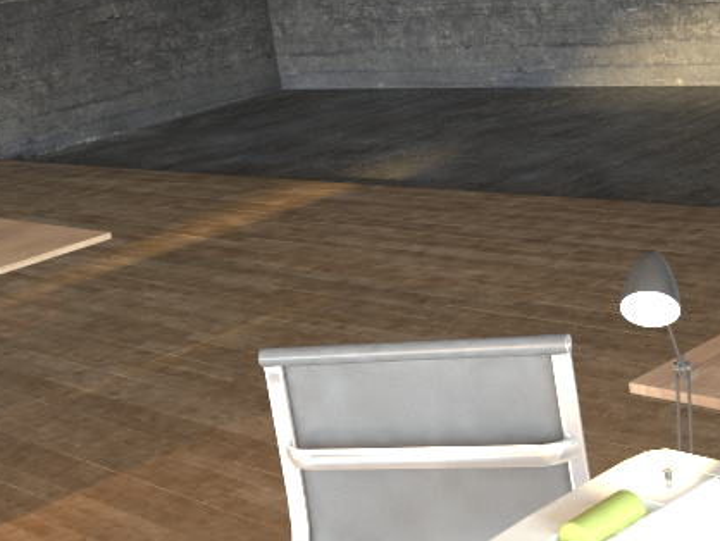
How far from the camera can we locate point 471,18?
11.5 m

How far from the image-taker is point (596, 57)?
10.7 metres

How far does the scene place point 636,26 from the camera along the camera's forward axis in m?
10.4

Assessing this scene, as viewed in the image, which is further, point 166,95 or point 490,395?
point 166,95

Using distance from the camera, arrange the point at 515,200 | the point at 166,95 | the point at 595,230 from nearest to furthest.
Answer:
1. the point at 595,230
2. the point at 515,200
3. the point at 166,95

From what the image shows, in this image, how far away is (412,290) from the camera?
6133 mm

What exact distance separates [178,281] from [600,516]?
552 cm

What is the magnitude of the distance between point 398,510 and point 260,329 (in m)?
3.78

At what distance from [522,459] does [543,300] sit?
370 centimetres

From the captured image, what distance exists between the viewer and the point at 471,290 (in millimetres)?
6000

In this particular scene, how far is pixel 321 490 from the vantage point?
2.21m

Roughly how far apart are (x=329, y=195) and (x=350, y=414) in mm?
6084

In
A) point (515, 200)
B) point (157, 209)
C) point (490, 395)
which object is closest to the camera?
point (490, 395)

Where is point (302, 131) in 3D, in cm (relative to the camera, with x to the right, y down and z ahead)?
(-42, -100, 1098)

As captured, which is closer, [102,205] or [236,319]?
[236,319]

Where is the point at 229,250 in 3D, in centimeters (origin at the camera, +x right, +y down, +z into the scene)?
(-63, -10, 732)

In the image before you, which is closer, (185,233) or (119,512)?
(119,512)

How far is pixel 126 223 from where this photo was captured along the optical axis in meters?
8.37

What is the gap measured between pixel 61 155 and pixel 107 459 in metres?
7.25

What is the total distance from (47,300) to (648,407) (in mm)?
3308

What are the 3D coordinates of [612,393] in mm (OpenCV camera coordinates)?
(756, 363, 4684)

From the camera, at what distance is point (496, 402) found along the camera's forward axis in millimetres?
2079

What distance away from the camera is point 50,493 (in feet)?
15.1
